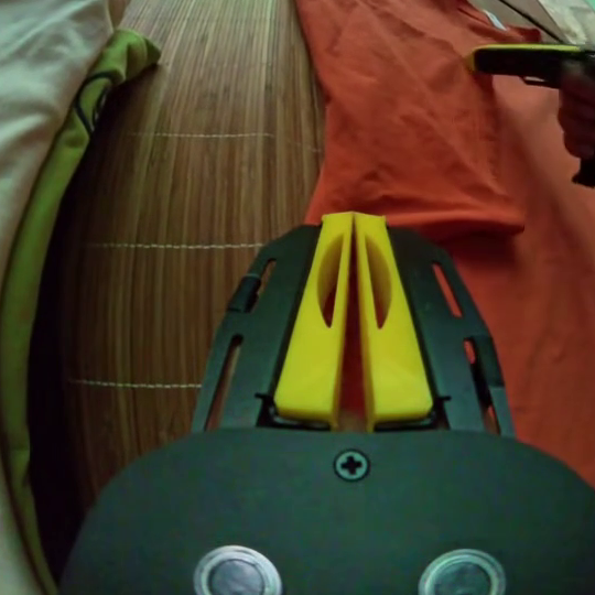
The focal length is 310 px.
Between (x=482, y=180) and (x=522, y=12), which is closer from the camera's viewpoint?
(x=482, y=180)

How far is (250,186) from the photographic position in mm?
214

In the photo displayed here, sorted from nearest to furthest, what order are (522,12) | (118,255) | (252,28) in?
(118,255), (252,28), (522,12)

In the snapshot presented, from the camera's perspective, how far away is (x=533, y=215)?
0.899 feet

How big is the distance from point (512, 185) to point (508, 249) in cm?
8.5

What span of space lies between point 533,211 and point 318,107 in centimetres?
26.7

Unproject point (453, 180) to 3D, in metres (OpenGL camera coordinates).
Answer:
(0.143, 0.105, -0.248)

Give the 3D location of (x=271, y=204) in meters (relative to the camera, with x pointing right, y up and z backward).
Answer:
(-0.020, 0.065, -0.215)

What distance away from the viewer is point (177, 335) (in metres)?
0.192

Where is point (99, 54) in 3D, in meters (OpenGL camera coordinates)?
(-0.130, 0.134, -0.131)

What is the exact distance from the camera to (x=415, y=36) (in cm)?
27.9

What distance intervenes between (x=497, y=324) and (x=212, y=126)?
0.291 meters

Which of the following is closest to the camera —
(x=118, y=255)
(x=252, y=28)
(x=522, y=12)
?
(x=118, y=255)

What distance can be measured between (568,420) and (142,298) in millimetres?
405

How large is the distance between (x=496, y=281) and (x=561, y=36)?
97.5cm

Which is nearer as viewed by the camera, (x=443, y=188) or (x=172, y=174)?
(x=172, y=174)

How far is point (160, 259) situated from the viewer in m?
0.196

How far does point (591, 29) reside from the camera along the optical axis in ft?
1.675

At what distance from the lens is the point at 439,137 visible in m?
0.254

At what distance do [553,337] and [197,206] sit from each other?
0.353 m

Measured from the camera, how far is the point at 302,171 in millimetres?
223

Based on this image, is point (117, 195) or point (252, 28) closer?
point (117, 195)

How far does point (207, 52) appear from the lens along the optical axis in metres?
0.221
